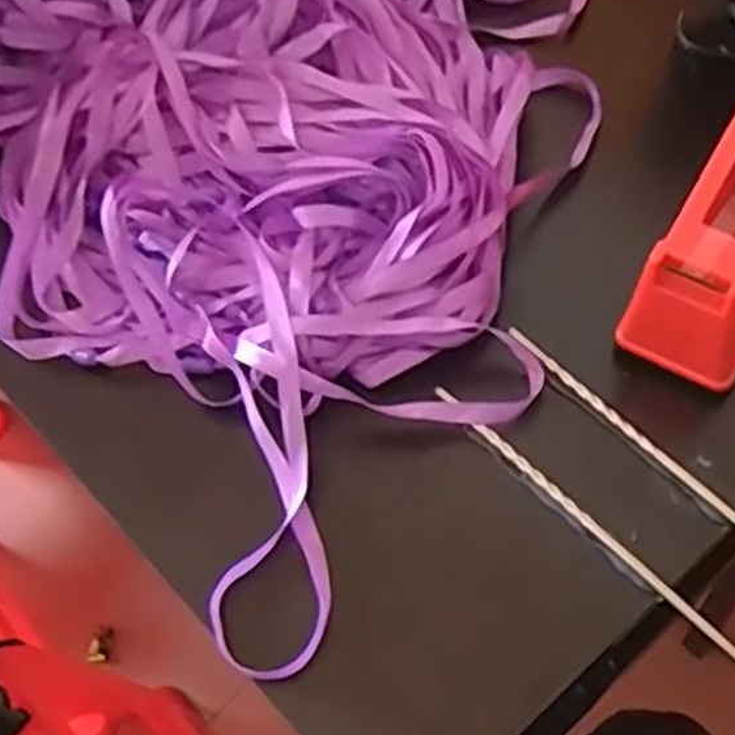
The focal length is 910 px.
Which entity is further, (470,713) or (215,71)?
(215,71)

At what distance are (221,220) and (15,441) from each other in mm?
1162

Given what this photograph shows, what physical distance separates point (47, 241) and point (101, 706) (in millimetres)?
781

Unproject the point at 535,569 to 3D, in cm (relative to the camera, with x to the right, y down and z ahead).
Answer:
(7.4, 8.9, 38.5)

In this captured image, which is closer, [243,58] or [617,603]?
[617,603]

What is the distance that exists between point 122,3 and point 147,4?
14 millimetres

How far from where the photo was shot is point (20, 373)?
529 millimetres

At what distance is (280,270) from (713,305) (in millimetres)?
201

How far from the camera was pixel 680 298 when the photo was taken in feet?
1.294

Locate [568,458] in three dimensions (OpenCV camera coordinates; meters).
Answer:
(0.097, 0.044, 0.424)

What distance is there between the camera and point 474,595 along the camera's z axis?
383 millimetres

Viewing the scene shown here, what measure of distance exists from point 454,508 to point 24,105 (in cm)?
31.9

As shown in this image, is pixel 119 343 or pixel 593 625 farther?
pixel 119 343

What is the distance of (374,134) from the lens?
47.5 centimetres

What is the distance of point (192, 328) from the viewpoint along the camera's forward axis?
47.0cm

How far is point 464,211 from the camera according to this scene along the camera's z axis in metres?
0.457

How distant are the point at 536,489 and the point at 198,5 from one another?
323mm

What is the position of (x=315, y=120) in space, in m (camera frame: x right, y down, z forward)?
(-0.022, -0.120, 0.494)

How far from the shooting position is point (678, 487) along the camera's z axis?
39.9 centimetres

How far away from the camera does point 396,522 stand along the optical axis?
419 mm

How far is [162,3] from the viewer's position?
1.768ft
